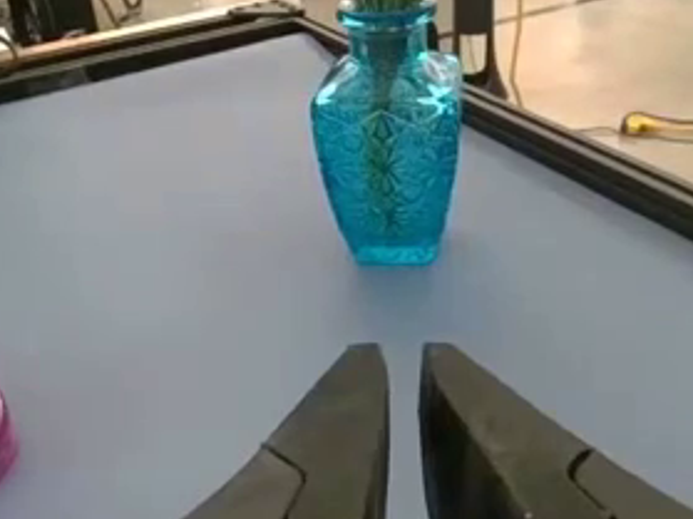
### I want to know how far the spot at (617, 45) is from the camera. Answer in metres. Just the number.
3.368

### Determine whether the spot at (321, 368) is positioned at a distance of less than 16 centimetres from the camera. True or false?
false

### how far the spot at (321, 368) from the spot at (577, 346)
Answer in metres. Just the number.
0.110

